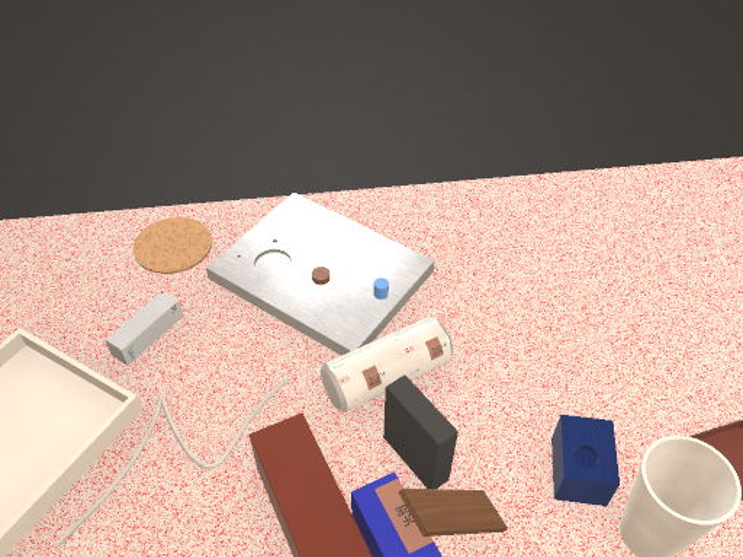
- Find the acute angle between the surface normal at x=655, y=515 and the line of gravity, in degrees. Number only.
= 84
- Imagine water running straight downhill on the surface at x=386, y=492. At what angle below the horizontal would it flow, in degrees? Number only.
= 0
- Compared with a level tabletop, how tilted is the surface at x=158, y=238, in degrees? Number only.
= 0
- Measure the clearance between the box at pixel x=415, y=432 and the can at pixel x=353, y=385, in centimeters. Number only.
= 3.1
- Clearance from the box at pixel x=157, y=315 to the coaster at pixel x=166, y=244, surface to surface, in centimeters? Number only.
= 5.2
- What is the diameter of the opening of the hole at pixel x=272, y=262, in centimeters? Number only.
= 4.4
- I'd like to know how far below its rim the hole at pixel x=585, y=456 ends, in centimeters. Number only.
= 0.7
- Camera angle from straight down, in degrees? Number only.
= 42
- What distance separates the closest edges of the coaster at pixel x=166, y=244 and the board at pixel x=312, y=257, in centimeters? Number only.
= 2.6
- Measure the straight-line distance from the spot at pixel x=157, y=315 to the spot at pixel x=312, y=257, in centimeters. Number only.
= 19.2
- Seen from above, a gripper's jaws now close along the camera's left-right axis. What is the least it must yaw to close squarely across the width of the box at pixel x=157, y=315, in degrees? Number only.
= 34
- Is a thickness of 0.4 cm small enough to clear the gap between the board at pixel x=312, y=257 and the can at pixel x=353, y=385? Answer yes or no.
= yes
